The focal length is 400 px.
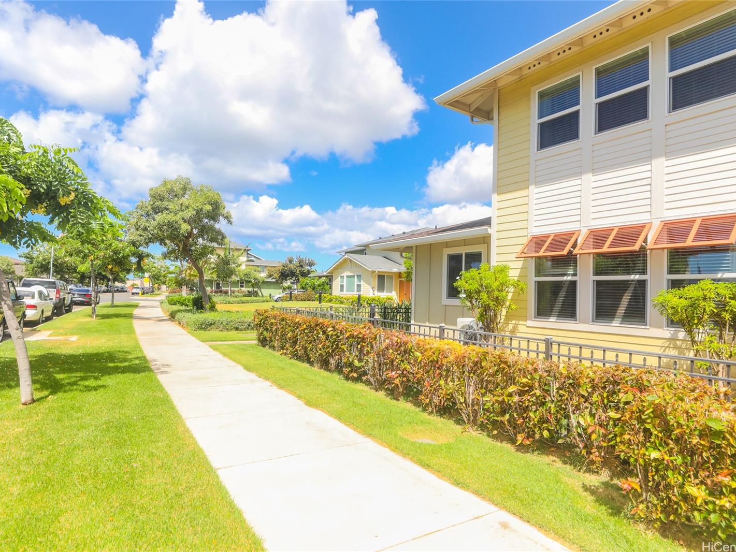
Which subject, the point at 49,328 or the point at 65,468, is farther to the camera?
the point at 49,328

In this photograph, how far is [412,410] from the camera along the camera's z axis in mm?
5920

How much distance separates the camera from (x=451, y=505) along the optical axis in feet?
10.8

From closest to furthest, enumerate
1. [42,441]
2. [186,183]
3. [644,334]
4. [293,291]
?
[42,441]
[644,334]
[186,183]
[293,291]

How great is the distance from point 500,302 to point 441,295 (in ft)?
7.91

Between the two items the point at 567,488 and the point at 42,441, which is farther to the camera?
the point at 42,441

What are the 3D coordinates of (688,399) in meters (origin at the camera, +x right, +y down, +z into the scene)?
(2.34, 0.90, 2.96)

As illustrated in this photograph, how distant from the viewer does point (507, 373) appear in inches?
184

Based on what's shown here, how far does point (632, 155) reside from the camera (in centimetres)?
699

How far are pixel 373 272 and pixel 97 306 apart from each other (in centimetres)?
1998

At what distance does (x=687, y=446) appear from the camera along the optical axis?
2.84 m

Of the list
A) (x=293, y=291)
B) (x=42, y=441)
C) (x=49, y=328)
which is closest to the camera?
(x=42, y=441)

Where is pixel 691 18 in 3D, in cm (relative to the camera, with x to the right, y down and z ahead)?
(507, -404, 634)

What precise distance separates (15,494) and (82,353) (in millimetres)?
7709

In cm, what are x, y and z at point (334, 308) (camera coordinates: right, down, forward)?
(-106, 103, 1258)

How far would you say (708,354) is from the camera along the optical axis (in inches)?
224

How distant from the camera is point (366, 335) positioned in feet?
23.8

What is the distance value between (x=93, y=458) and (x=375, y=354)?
13.8 ft

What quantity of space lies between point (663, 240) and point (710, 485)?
473cm

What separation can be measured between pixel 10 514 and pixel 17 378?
17.3 feet

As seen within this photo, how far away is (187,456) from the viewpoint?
4072mm

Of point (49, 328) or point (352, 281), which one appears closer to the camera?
point (49, 328)

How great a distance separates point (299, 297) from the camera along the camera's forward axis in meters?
43.5
